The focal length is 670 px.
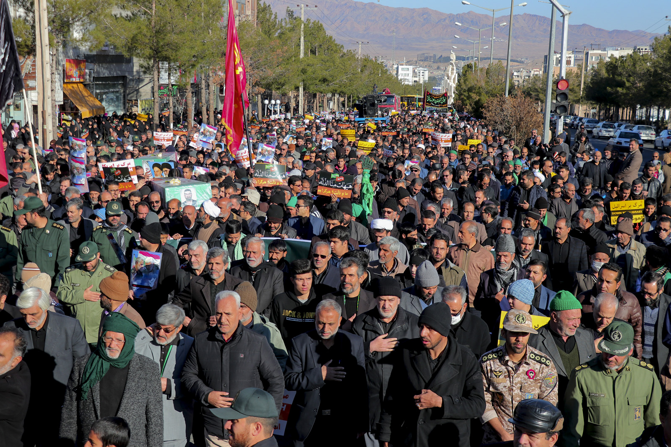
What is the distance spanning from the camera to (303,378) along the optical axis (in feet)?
15.3

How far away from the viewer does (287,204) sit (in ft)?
33.3

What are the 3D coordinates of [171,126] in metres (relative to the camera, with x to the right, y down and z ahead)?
(-9.34, -5.55, 38.06)

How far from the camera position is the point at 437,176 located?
41.4 feet

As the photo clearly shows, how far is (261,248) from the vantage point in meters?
6.67

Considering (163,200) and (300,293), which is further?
(163,200)

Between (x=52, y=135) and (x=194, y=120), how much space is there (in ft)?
103

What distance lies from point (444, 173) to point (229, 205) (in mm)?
4457

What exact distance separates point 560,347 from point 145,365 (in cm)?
304

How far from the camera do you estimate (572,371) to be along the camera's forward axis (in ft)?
14.7

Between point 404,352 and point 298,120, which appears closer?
point 404,352

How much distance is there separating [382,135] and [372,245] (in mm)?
19399

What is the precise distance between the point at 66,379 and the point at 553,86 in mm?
62375

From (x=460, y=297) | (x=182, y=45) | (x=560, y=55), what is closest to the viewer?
(x=460, y=297)

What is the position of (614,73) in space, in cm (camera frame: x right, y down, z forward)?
(2953, -1586, 7075)

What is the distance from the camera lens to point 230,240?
766cm

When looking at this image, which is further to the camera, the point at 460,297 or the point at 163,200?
the point at 163,200

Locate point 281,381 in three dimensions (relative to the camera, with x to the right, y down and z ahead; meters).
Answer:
(-0.38, 1.11, 4.71)

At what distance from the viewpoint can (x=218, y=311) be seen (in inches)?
185

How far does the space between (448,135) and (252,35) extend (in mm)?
30747

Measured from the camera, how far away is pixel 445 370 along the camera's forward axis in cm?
423

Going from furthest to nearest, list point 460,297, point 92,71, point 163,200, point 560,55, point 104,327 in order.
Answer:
point 92,71, point 560,55, point 163,200, point 460,297, point 104,327

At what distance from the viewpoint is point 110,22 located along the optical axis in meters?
37.3
